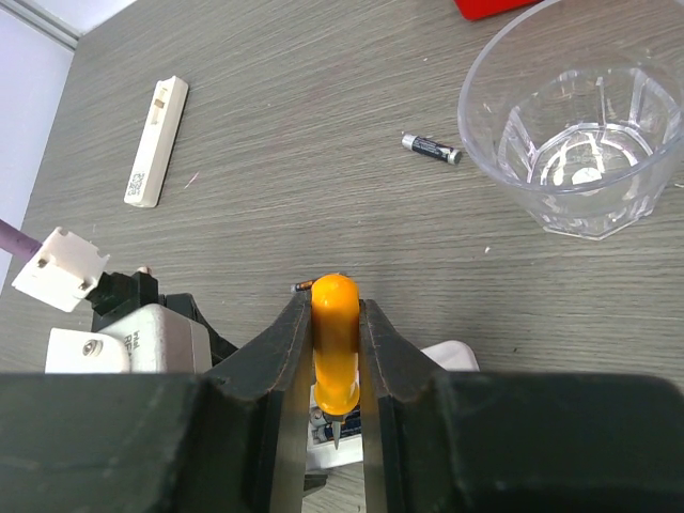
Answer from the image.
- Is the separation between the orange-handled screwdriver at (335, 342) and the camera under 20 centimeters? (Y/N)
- Y
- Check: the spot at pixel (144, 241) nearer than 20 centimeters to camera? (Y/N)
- N
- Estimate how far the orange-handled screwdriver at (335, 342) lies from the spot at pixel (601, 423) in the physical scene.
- 10.5 centimeters
